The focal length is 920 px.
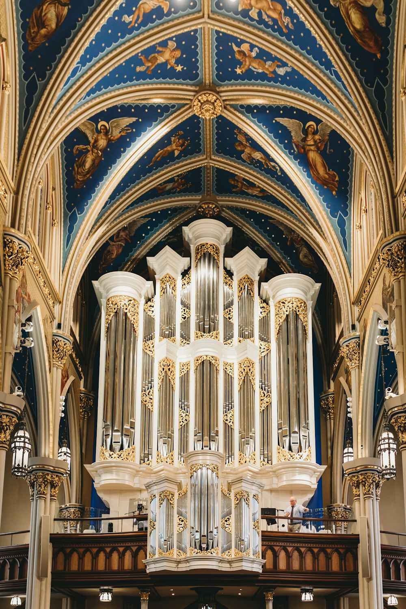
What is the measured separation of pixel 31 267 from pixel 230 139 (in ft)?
23.0

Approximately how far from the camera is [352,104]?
1898 centimetres

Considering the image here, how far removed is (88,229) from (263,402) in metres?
6.31

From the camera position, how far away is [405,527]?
25422mm

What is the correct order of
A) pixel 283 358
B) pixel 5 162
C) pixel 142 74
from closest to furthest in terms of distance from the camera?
1. pixel 5 162
2. pixel 142 74
3. pixel 283 358

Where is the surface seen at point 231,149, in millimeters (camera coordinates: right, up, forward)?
(751, 4064, 24188)

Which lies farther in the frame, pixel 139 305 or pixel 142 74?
pixel 139 305

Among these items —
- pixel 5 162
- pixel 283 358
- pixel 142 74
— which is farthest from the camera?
pixel 283 358

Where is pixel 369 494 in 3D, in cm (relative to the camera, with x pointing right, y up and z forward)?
(372, -424, 2058)

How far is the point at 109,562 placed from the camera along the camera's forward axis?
797 inches

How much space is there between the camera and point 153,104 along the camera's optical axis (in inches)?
866

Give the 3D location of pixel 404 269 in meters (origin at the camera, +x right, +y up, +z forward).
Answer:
(3.71, 0.64, 17.02)

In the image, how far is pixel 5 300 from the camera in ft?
55.8

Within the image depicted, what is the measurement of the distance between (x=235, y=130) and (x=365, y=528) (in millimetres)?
10254

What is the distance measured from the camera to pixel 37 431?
846 inches

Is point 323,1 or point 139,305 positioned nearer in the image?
point 323,1

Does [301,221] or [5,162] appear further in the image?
[301,221]

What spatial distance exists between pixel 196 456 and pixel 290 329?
6336 mm

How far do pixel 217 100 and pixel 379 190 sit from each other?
5.58 m

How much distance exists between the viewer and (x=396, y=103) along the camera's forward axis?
18.0 meters

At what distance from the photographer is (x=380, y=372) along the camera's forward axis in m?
21.5

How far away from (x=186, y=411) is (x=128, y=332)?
287 centimetres

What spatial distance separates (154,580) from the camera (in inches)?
781
